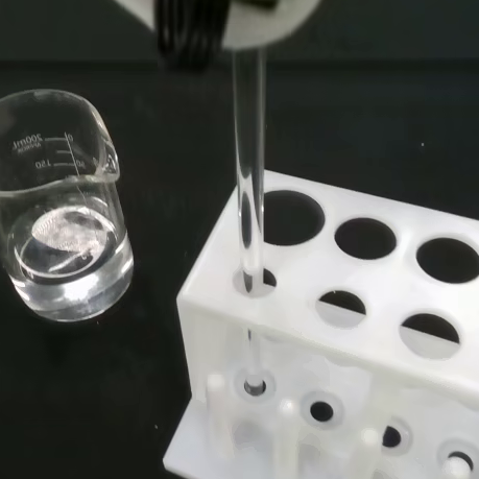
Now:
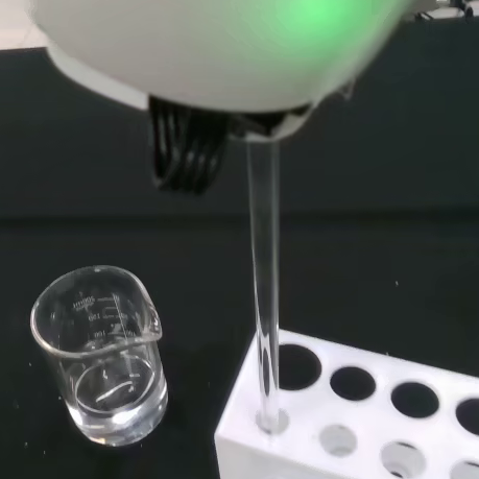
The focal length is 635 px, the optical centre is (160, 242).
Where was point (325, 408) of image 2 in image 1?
[325, 268]
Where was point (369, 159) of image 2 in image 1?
[399, 3]
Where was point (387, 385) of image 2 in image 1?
[412, 241]
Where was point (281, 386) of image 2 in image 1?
[267, 240]
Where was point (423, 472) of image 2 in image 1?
[455, 351]
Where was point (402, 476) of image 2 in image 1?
[426, 355]
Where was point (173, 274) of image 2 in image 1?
[152, 131]
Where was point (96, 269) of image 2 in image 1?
[36, 94]
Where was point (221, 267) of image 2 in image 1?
[210, 124]
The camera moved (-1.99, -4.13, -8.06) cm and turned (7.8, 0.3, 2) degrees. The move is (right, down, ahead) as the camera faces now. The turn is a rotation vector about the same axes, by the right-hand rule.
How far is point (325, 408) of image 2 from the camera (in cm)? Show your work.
In image 1: (325, 268)
Lens distortion: small
With the camera's turn undone = (325, 268) rotated by (-7.8, -0.3, -2) degrees = (326, 350)
Disparity in y = 350 − 408 = -58 px
Pixels from centre = 350 − 242 = 108 px
Depth = (focal length × move down − pixels from centre × move ahead) / disparity = (635 × (-4.13) − 108 × (-8.06)) / (-58) = (-2622.55 − (-870.48)) / (-58) = -1752.07 / (-58) = 30.2 cm
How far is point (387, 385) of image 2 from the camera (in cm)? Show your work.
In image 1: (412, 241)
Lens distortion: small
With the camera's turn undone = (412, 241) rotated by (-7.8, -0.3, -2) degrees = (412, 319)
Disparity in y = 319 − 385 = -66 px
Pixels from centre = 319 − 242 = 77 px
Depth = (focal length × move down − pixels from centre × move ahead) / disparity = (635 × (-4.13) − 77 × (-8.06)) / (-66) = (-2622.55 − (-620.62)) / (-66) = -2001.93 / (-66) = 30.3 cm
